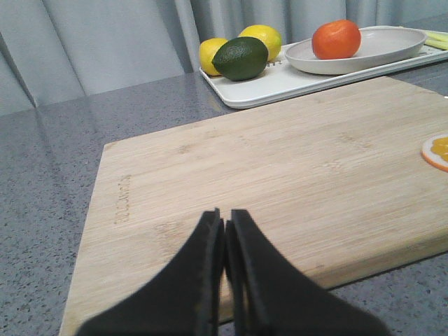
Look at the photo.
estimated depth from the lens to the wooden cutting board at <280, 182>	0.241m
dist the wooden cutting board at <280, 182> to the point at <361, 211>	0.059m
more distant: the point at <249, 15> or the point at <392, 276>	the point at <249, 15>
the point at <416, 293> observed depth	0.164m
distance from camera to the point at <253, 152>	0.288m
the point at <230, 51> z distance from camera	0.509m
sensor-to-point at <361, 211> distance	0.200m
